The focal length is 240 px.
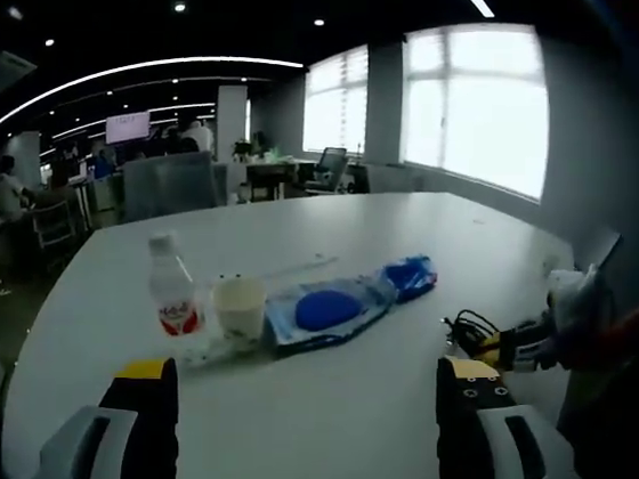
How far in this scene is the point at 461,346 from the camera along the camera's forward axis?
0.286 m

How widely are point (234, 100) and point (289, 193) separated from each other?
3220mm

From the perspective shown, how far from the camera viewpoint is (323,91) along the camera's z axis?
3.436 metres

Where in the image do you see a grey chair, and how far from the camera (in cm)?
(168, 184), 93.5 cm

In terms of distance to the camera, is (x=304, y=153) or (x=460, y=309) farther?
(x=304, y=153)

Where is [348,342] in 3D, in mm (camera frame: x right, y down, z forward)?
(40, 142, 312)

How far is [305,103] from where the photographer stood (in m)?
3.909

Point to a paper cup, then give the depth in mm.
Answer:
(239, 306), 268 mm

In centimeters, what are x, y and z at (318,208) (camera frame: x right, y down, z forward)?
(-0.2, -11.7, 89.9)

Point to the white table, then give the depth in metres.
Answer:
[341, 414], 0.210 metres

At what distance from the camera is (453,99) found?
179.7 cm

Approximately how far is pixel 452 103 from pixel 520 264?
2019 millimetres

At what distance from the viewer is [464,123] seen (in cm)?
178.0

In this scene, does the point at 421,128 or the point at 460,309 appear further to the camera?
the point at 421,128

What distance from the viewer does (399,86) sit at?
2.221 m

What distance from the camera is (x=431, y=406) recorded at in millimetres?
207

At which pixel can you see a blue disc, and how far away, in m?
[330,310], 0.350 m

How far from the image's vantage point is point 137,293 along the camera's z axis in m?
0.375

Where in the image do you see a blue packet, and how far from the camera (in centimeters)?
[410,275], 43.8 centimeters

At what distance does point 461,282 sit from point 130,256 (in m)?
0.822

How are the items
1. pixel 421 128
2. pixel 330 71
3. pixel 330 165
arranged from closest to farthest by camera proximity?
pixel 421 128
pixel 330 165
pixel 330 71

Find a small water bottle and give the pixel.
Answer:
(174, 294)

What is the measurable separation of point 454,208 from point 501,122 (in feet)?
4.273
